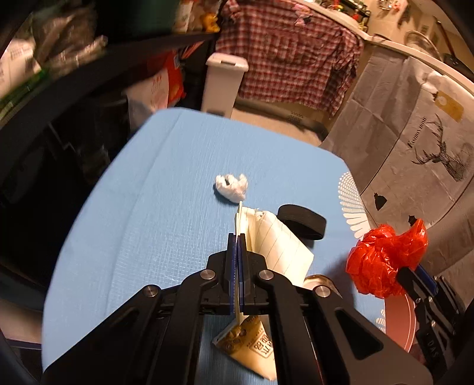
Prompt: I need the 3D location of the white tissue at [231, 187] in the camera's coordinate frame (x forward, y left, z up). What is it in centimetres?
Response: 22.5, 0.8, 0.6

